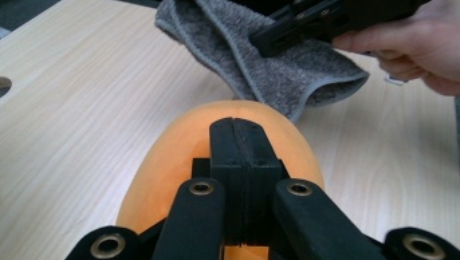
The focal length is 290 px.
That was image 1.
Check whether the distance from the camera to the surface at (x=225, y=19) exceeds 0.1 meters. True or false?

true

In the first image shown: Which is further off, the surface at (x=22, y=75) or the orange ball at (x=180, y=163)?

the surface at (x=22, y=75)

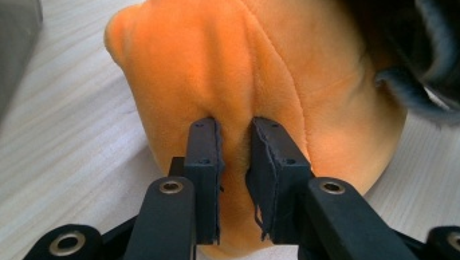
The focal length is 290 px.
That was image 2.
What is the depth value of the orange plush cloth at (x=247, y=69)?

0.105 meters

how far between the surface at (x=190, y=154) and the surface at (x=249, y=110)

0.034 meters

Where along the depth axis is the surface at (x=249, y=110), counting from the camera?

0.105 meters

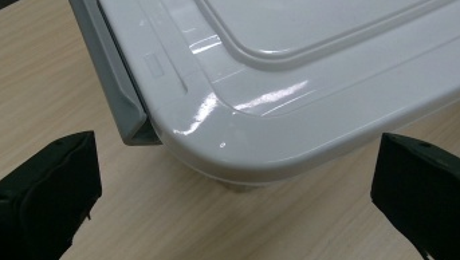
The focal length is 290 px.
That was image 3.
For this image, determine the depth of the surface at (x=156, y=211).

0.214 meters

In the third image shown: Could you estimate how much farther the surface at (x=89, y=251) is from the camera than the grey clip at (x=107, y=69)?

0.085 meters

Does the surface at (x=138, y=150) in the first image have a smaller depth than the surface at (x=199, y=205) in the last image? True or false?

false

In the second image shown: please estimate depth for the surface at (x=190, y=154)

0.081 meters

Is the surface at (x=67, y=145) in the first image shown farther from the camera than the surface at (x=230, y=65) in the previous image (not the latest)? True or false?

true

